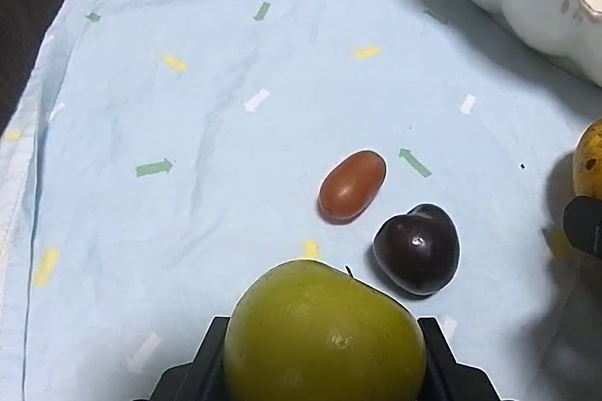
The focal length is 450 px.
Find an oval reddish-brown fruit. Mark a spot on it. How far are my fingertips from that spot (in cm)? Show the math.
Where the fingertips would meet: at (322, 330), depth ~ 13.1 cm
Oval reddish-brown fruit: at (355, 182), depth ~ 15.1 cm
Forward = object depth - fingertip depth = 15.1 - 13.1 = 2.0 cm
Right of the fingertips ~ 1.1 cm
Down from the fingertips ~ -4.6 cm
Total distance = sqrt(forward**2 + right**2 + down**2) = sqrt(2.0**2 + 1.1**2 + (-4.6)**2) = 5.1 cm
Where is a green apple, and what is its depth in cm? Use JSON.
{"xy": [322, 355], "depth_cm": 8.1}
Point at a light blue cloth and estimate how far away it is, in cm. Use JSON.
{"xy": [246, 41], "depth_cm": 20.7}
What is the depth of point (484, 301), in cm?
14.5
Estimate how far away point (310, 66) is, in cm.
20.0
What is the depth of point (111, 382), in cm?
12.1
